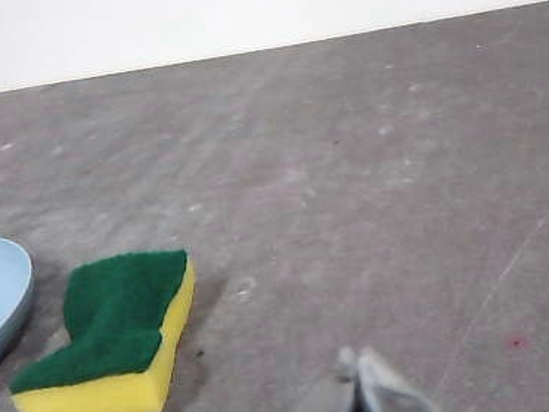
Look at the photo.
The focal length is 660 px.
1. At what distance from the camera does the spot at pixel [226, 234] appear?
45.1 centimetres
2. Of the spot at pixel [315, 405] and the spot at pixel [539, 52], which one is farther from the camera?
The spot at pixel [539, 52]
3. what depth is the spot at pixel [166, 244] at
46.1 centimetres
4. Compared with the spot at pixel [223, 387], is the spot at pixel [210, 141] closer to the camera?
No
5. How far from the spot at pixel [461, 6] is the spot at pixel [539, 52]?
17.7 centimetres
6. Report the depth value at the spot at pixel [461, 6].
73.7 centimetres
